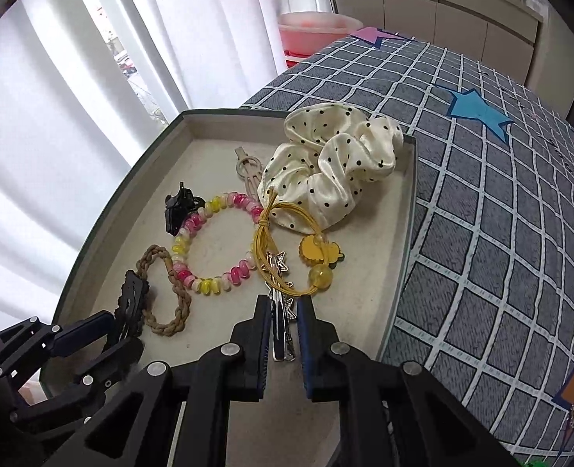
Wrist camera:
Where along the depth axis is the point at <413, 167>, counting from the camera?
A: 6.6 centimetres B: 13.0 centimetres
B

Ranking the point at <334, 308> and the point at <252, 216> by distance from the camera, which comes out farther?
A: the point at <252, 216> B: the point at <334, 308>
A

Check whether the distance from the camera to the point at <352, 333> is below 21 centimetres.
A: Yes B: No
A

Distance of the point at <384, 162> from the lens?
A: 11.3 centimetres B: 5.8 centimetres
A

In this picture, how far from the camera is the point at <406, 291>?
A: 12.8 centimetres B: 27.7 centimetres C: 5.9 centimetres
A

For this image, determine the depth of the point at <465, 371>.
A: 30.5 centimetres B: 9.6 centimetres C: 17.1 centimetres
B

